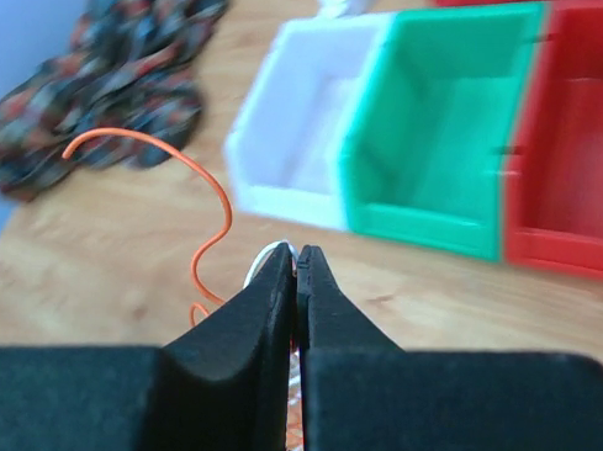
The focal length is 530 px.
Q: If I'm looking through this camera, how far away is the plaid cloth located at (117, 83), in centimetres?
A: 63.2 centimetres
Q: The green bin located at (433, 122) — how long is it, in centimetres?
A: 18.2 centimetres
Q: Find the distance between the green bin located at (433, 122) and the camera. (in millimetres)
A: 460 millimetres
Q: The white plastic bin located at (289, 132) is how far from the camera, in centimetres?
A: 51.1 centimetres
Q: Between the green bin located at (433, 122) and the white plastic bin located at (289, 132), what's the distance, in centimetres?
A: 13.8 centimetres
